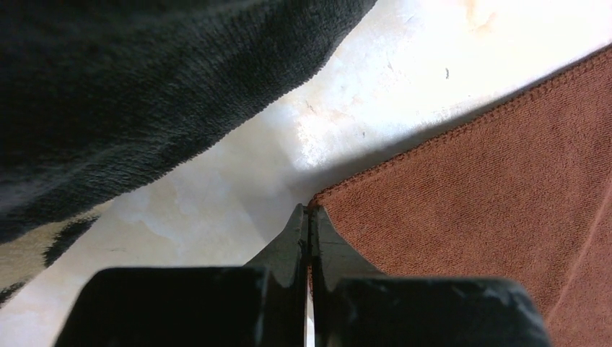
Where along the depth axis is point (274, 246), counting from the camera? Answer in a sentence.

I'd say 95 millimetres.

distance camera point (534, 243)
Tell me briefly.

Roughly 189 millimetres.

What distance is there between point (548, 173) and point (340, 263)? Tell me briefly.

Somewhere around 164 millimetres.

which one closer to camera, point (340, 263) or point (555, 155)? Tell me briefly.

Point (340, 263), by the look of it.

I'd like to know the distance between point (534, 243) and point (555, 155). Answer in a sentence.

My estimate is 55 millimetres.

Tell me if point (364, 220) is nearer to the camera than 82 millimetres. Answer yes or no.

No

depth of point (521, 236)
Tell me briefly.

Looks like 186 millimetres.

